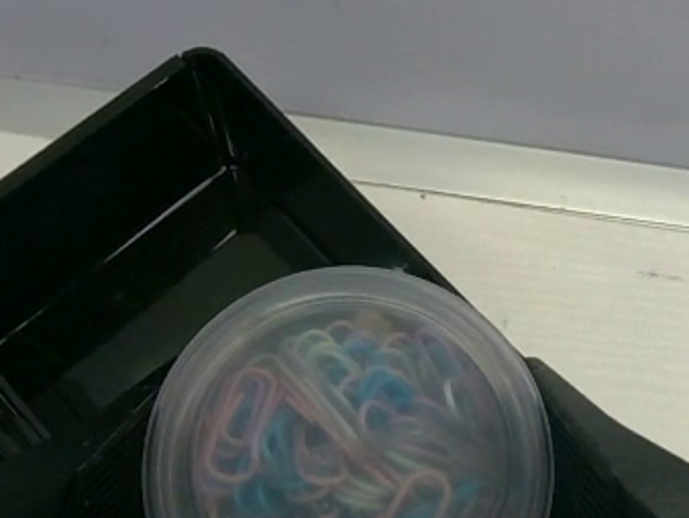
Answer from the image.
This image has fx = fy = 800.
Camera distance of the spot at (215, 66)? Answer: roughly 17.4 centimeters
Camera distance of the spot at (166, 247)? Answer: roughly 20.3 centimeters
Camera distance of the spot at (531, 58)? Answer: roughly 20.2 centimeters
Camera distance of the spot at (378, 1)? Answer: roughly 19.1 centimeters
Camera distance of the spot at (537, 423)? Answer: roughly 11.1 centimeters
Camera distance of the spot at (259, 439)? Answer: roughly 11.0 centimeters
